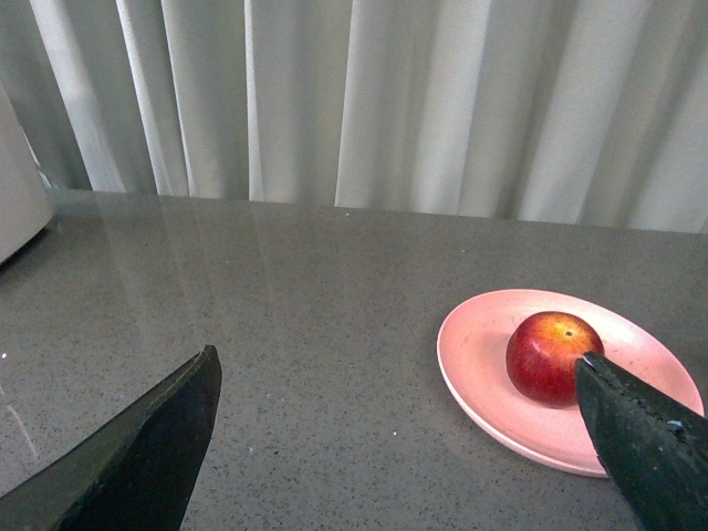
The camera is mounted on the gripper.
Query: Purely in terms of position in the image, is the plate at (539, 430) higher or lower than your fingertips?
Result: In the image, the plate at (539, 430) appears lower than the fingertips.
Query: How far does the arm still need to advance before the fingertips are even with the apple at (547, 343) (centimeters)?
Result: I'd say 20.6 centimeters.
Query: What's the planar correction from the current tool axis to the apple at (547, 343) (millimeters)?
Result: You'd move 151 millimeters to the right and 162 millimeters down.
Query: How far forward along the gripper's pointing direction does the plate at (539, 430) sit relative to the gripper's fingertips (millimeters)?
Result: 171 millimeters or so.
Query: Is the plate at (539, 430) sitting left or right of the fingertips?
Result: Hmm, right.
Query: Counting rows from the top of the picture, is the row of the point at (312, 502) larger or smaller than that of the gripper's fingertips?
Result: The row number is larger for the point at (312, 502).
